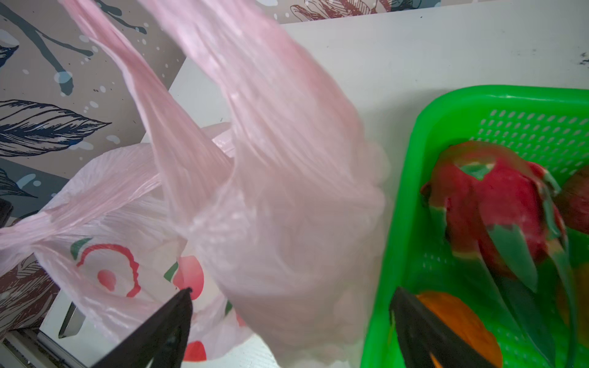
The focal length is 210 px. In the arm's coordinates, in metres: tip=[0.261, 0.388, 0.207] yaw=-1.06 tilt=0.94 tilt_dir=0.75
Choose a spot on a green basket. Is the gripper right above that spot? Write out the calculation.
Green basket: pixel (537, 120)
Spot straight below the gripper: (338, 288)
Offset right in the picture ≈ 0.214 m
Offset up in the picture ≈ 0.140 m
Picture right, in the arm's axes = (cos(yaw), sin(yaw)) = (cos(-1.06), sin(-1.06)) = (0.489, -0.872)
Picture up, in the arm's axes = (-sin(yaw), cos(yaw)) = (0.872, 0.489)
Move = offset right * picture right + offset up * picture up = 0.214 * (0.489, -0.872) + 0.140 * (0.872, 0.489) = (0.227, -0.118) m
New position = tip + move = (0.261, 0.388) + (0.227, -0.118) = (0.488, 0.270) m
Distance to move = sqrt(0.227^2 + (-0.118)^2) = 0.256 m
Lined up (within 0.02 m)? 0.256 >= 0.02, so no
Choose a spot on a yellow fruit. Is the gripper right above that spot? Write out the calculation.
Yellow fruit: pixel (455, 313)
Spot straight below the gripper: (338, 288)
Offset right in the picture ≈ 0.102 m
Offset up in the picture ≈ -0.017 m
Picture right, in the arm's axes = (cos(yaw), sin(yaw)) = (cos(-1.06), sin(-1.06)) = (0.489, -0.872)
Picture up, in the arm's axes = (-sin(yaw), cos(yaw)) = (0.872, 0.489)
Move = offset right * picture right + offset up * picture up = 0.102 * (0.489, -0.872) + (-0.017) * (0.872, 0.489) = (0.035, -0.097) m
New position = tip + move = (0.261, 0.388) + (0.035, -0.097) = (0.296, 0.291) m
Distance to move = sqrt(0.035^2 + (-0.097)^2) = 0.103 m
Lined up (within 0.02 m)? 0.103 >= 0.02, so no
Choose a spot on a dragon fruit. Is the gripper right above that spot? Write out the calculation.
Dragon fruit: pixel (487, 192)
Spot straight below the gripper: (338, 288)
Offset right in the picture ≈ 0.146 m
Offset up in the picture ≈ 0.072 m
Picture right, in the arm's axes = (cos(yaw), sin(yaw)) = (cos(-1.06), sin(-1.06)) = (0.489, -0.872)
Picture up, in the arm's axes = (-sin(yaw), cos(yaw)) = (0.872, 0.489)
Move = offset right * picture right + offset up * picture up = 0.146 * (0.489, -0.872) + 0.072 * (0.872, 0.489) = (0.134, -0.092) m
New position = tip + move = (0.261, 0.388) + (0.134, -0.092) = (0.395, 0.296) m
Distance to move = sqrt(0.134^2 + (-0.092)^2) = 0.163 m
Lined up (within 0.02 m)? 0.163 >= 0.02, so no
